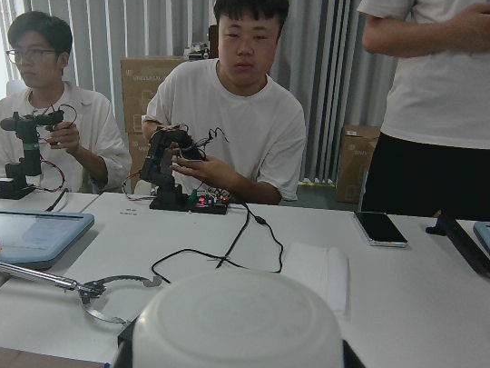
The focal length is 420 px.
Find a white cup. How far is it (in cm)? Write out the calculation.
Location: (237, 346)
Edges: (133, 347), (341, 347)
Span in pixels = 341 - 133 = 208 px
Actual span ≈ 5.8 cm
Distance from the camera = focal length · actual span / span in pixels = 420 · 5.8 / 208 = 11.7 cm
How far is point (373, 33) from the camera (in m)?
1.16
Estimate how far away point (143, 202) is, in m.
1.12
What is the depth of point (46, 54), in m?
1.41
